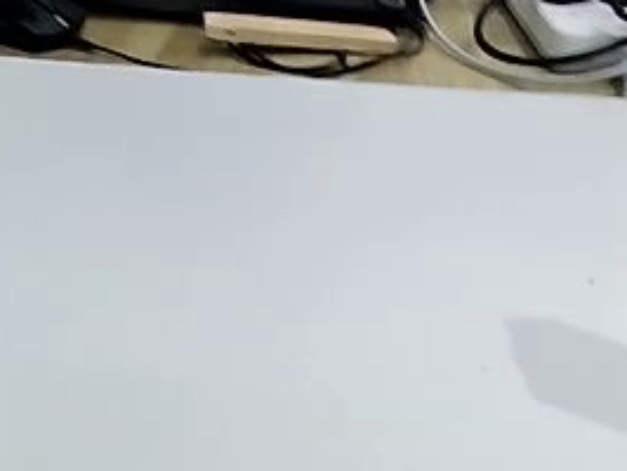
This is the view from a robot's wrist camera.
Measured from the camera, the spot at column 12, row 109 is 40.1 centimetres away.
Looking at the spot at column 300, row 10 and the spot at column 606, row 425, the camera sits closer to the spot at column 606, row 425.
Comparing the spot at column 317, row 69 with the spot at column 161, row 267, the nearer to the camera is the spot at column 161, row 267.
Judging by eye, the spot at column 123, row 27 is 52.7 centimetres from the camera.
Judging by eye, the spot at column 559, row 41 is 47.6 centimetres from the camera.
The spot at column 317, row 69 lies at a distance from the spot at column 123, row 27 of about 15.6 centimetres.
